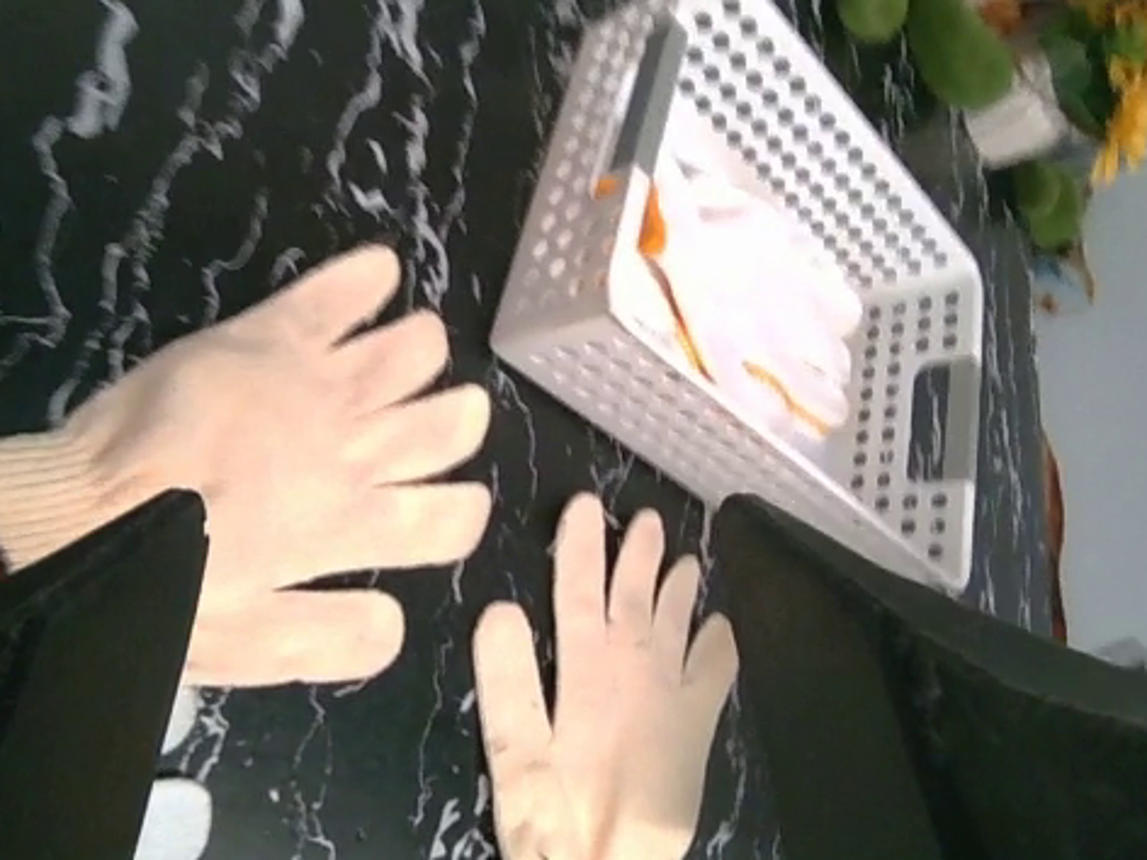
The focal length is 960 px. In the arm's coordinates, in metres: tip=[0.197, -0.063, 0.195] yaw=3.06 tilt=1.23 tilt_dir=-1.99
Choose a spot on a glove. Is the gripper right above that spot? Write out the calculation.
Glove: pixel (599, 783)
Going straight down, the gripper lands at: (54, 556)
Offset right in the image ≈ 0.229 m
Offset up in the image ≈ -0.088 m
Image right, in the arm's axes = (cos(yaw), sin(yaw)) = (cos(3.06), sin(3.06)) = (-0.997, 0.082)
Image up, in the arm's axes = (-sin(yaw), cos(yaw)) = (-0.082, -0.997)
Move = offset right · image right + offset up · image up = 0.229 · (-0.997, 0.082) + (-0.088) · (-0.082, -0.997) = (-0.221, 0.107) m
Target = tip + move = (0.197, -0.063) + (-0.221, 0.107) = (-0.024, 0.044) m
Length of the move = √((-0.221)² + 0.107²) = 0.246 m
Lined up (within 0.02 m)? 0.246 ≥ 0.02, so no
